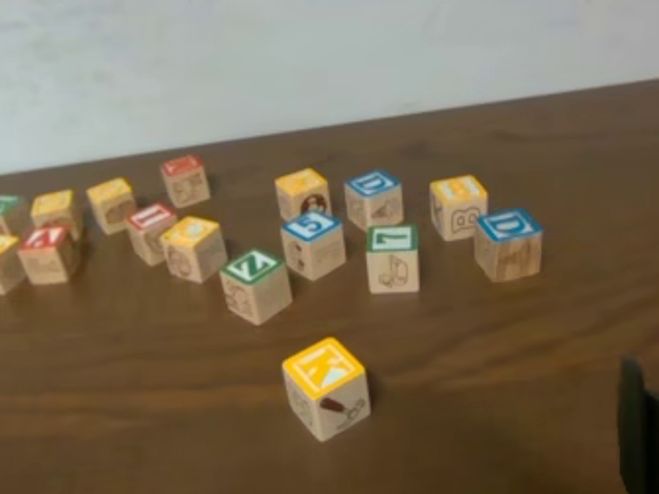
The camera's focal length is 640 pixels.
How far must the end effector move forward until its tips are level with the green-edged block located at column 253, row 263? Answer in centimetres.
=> Roughly 26.7 centimetres ahead of the tips.
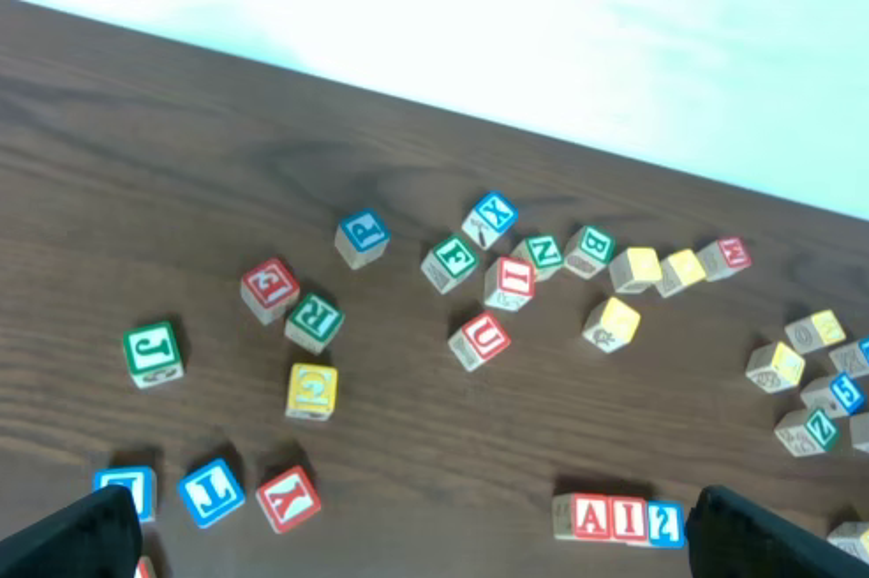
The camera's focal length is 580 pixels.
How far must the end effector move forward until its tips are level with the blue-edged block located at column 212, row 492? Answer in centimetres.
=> Roughly 18.9 centimetres ahead of the tips.
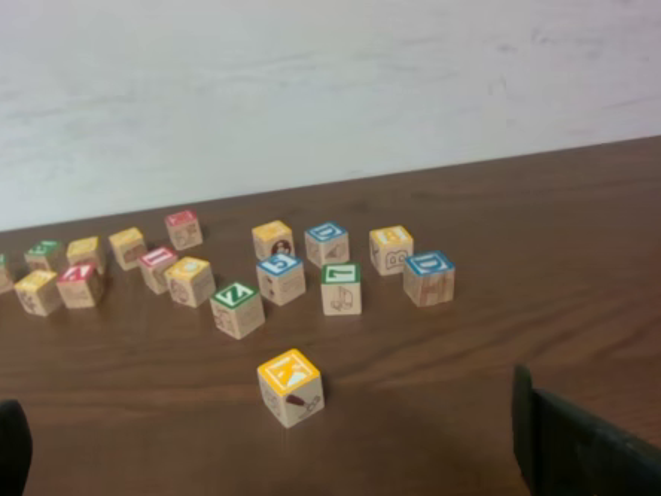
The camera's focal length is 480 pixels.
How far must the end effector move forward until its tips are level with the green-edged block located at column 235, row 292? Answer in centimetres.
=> Roughly 26.7 centimetres ahead of the tips.
